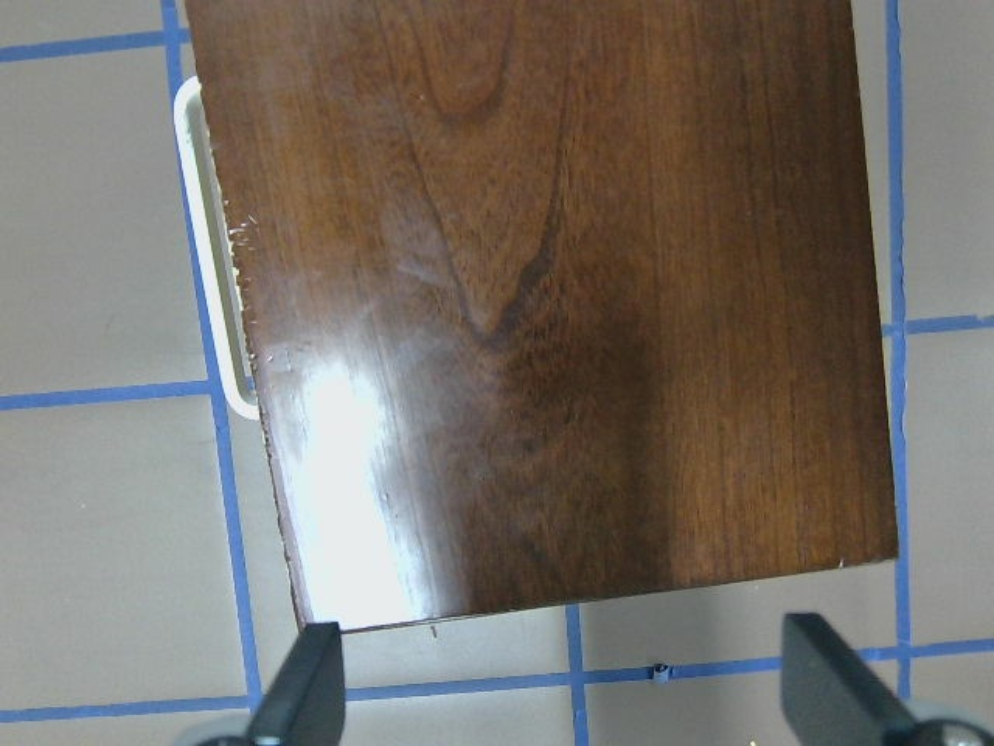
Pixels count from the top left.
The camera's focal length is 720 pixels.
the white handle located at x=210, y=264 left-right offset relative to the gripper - left: 6.2 inches
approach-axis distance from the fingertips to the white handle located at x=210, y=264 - 8.1 inches
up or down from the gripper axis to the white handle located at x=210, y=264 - up
